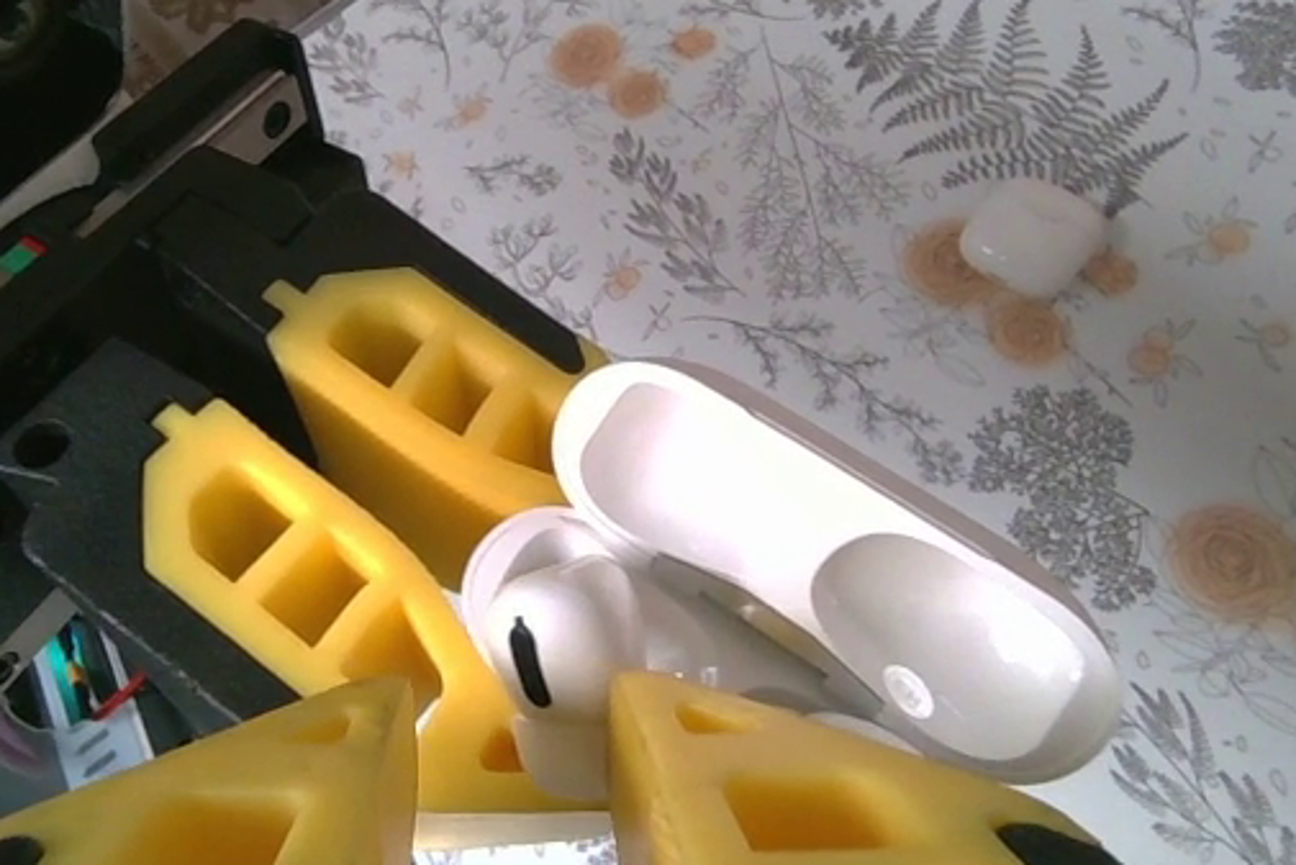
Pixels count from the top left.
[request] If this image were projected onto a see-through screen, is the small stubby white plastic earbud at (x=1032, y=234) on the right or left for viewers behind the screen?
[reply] Left
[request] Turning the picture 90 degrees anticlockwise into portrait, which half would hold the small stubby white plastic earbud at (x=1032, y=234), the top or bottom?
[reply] Top
